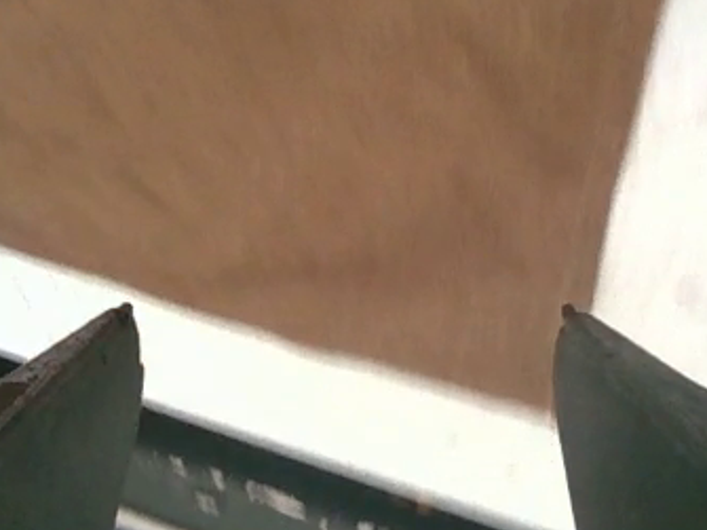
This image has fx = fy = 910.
Tell me the distance from the viewpoint to the spot at pixel column 670, row 68.
Answer: around 0.213 metres
Tell me the distance from the viewpoint to the spot at pixel column 235, row 326.
Answer: around 0.316 metres
Tell me the distance from the viewpoint to the spot at pixel column 334, row 64.
Answer: around 0.245 metres
Tell me the distance from the viewpoint to the spot at pixel column 13, row 461.
Answer: around 0.094 metres
Tell me the distance from the viewpoint to the spot at pixel column 385, row 20.
Answer: around 0.232 metres
Tell me the distance from the viewpoint to the spot at pixel column 442, row 326.
Answer: around 0.283 metres
How far does the spot at pixel column 640, row 161 lie from the point of view of this shot?
Answer: around 0.229 metres
